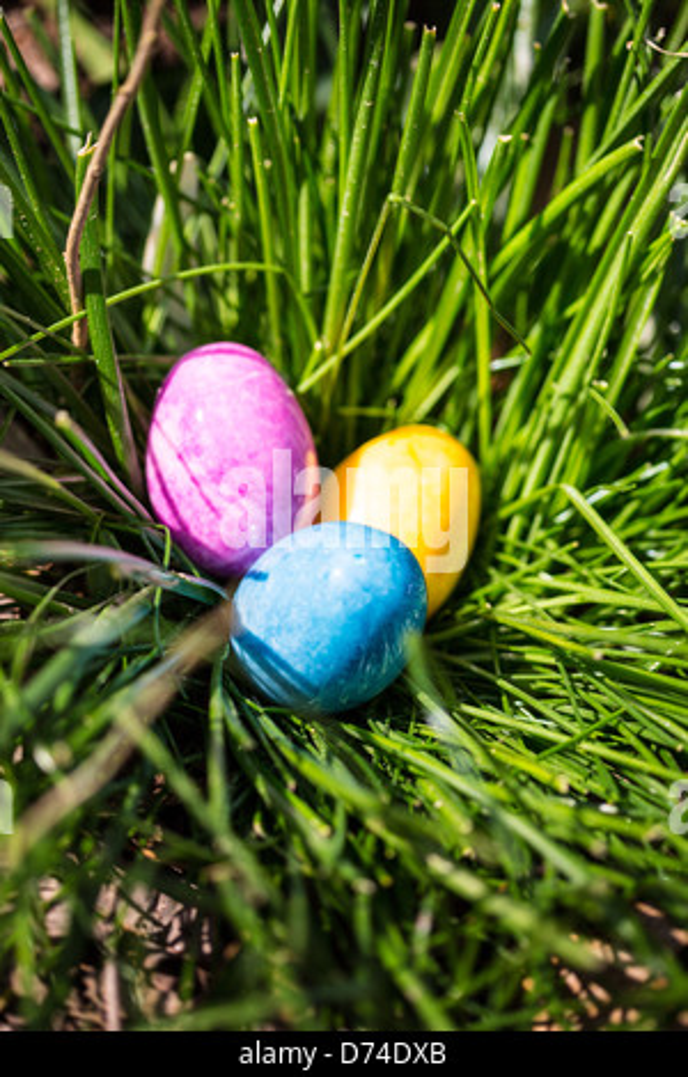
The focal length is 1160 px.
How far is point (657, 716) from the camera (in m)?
0.26
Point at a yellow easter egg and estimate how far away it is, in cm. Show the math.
Location: (413, 498)
Endpoints: (361, 445), (466, 560)
Span in pixels = √((466 - 361)² + (560 - 445)²) = 156 px
Real span ≈ 3.8 cm
Distance from the camera = focal length · real span / span in pixels = 1160 · 3.8 / 156 = 28.3 cm
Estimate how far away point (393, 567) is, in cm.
25.8
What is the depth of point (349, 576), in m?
0.25
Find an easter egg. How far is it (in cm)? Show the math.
Location: (228, 457)
Endpoints: (223, 344), (235, 574)
Span in pixels = √((235 - 223)² + (574 - 344)²) = 230 px
Real span ≈ 5.4 cm
Distance from the camera = focal length · real span / span in pixels = 1160 · 5.4 / 230 = 27.2 cm
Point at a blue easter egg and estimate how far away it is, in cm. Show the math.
Location: (329, 617)
Endpoints: (253, 684), (407, 546)
Span in pixels = √((407 - 253)² + (684 - 546)²) = 207 px
Real span ≈ 4.5 cm
Distance from the camera = focal length · real span / span in pixels = 1160 · 4.5 / 207 = 25.2 cm
